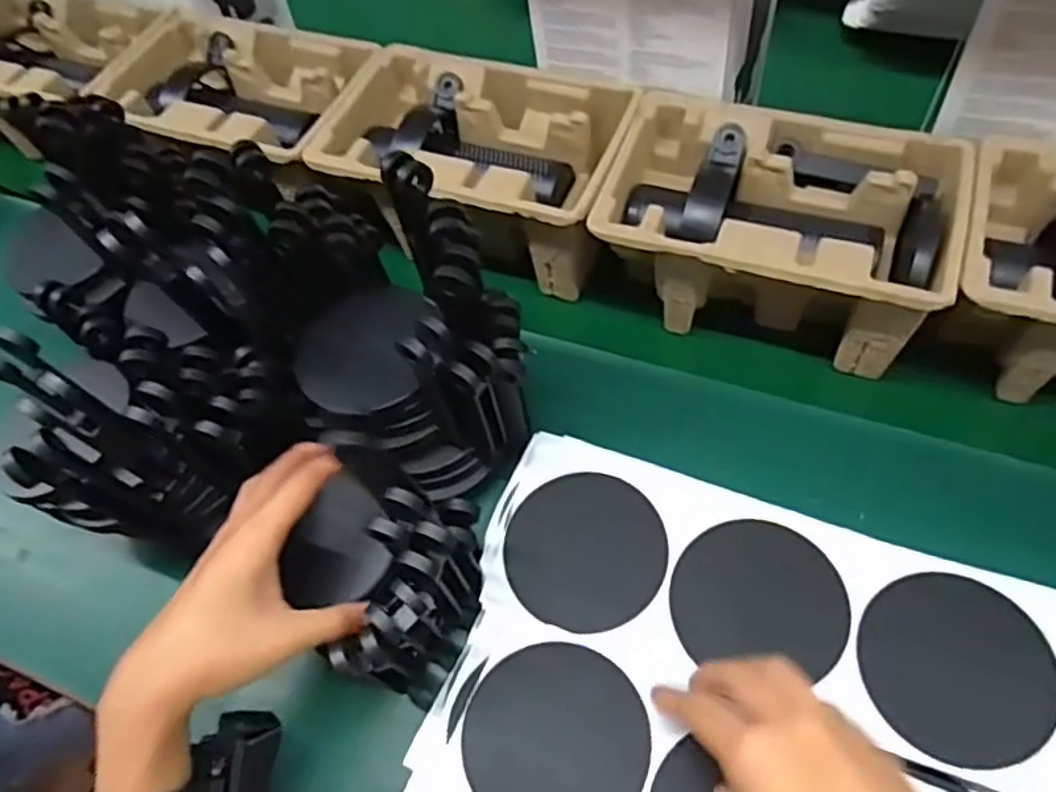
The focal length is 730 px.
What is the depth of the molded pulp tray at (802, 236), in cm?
52.5
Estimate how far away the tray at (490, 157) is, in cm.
58.8
